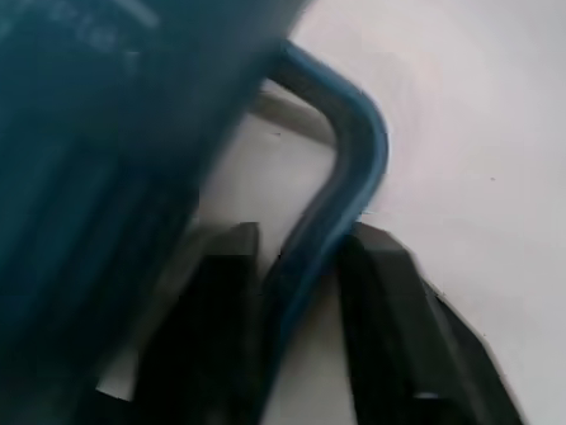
Input: How far off is the point at x=345, y=97 from the point at x=421, y=298?
Options: 1.0 cm | 3.7 cm | 1.9 cm
Output: 3.7 cm
Input: For this image, determine the depth of the point at x=369, y=234.
Options: 8.4 cm | 4.6 cm
Output: 8.4 cm
Input: What distance is the point at x=316, y=203 from the camera at?
Options: 9.7 cm | 6.6 cm
Output: 9.7 cm
